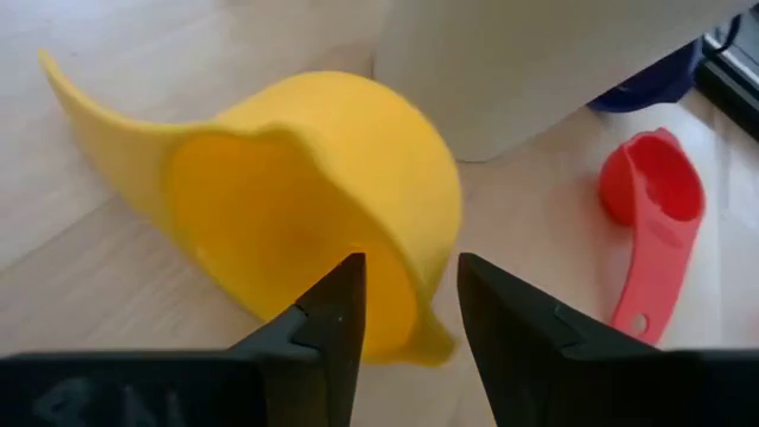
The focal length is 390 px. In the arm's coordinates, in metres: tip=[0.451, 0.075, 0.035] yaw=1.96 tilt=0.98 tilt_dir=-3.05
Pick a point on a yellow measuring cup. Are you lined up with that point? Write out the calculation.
Yellow measuring cup: pixel (362, 155)
Spot straight below the gripper: (418, 277)
Gap right in the image: about -0.026 m
Gap up in the image: about 0.019 m
Image right, in the arm's axes = (cos(yaw), sin(yaw)) = (cos(1.96), sin(1.96)) = (-0.379, 0.925)
Image up, in the arm's axes = (-sin(yaw), cos(yaw)) = (-0.925, -0.379)
Move = gap right * image right + gap up * image up = -0.026 * (-0.379, 0.925) + 0.019 * (-0.925, -0.379) = (-0.008, -0.031) m
New position = tip + move = (0.451, 0.075) + (-0.008, -0.031) = (0.443, 0.044) m
Distance to move = sqrt((-0.008)^2 + (-0.031)^2) = 0.032 m
Lined up (within 0.02 m)? 0.032 >= 0.02, so no
